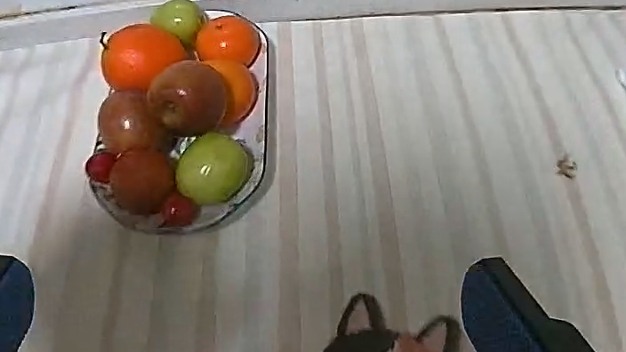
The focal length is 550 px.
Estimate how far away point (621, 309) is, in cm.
35.1
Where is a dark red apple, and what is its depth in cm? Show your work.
Pixel: (187, 95)
Opposite edges: (162, 71), (217, 125)
Span in the image = sqrt((217 - 162)**2 + (125 - 71)**2) = 77 px
True span ~ 6.3 cm
Depth = focal length * true span / span in the image = 550 * 6.3 / 77 = 45.0 cm
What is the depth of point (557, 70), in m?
0.53
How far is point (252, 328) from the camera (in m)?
0.40
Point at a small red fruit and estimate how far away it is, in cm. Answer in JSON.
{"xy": [98, 168], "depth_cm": 46.1}
